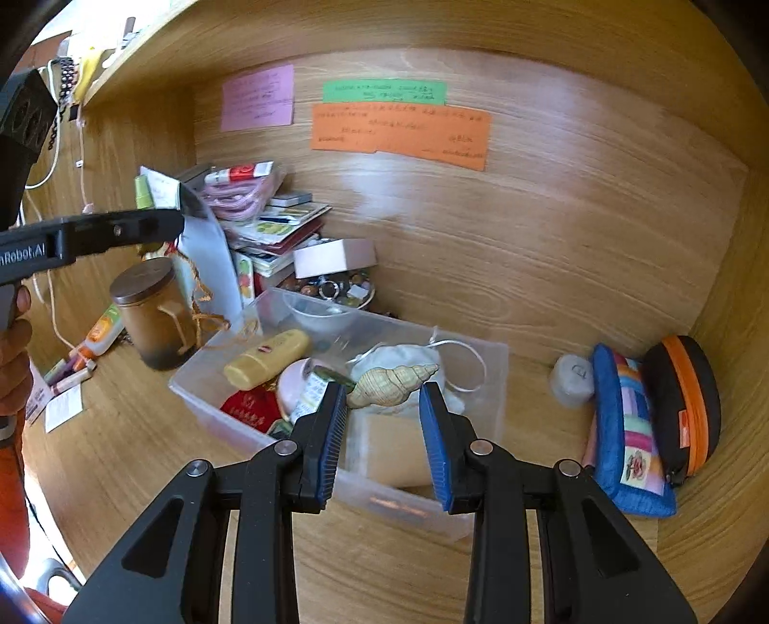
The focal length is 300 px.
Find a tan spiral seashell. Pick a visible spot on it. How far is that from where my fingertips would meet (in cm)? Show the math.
Where the fingertips would meet: pixel (382, 401), depth: about 12.9 cm
Tan spiral seashell: pixel (391, 382), depth: about 12.7 cm
Ahead = object depth - fingertip depth = 12.7 - 12.9 = -0.2 cm
Right of the fingertips: about 0.4 cm
Down from the fingertips: about -0.9 cm
Total distance = sqrt(ahead^2 + right^2 + down^2) = sqrt((-0.2)^2 + 0.4^2 + (-0.9)^2) = 1.0 cm
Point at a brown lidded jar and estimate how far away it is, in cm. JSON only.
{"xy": [151, 312], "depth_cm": 24.6}
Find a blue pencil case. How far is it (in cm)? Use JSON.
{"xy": [625, 427], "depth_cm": 18.7}
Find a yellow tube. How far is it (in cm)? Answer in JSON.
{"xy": [266, 360], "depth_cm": 26.5}
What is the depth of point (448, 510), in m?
0.065
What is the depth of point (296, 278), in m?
0.350
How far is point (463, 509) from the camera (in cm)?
6.3
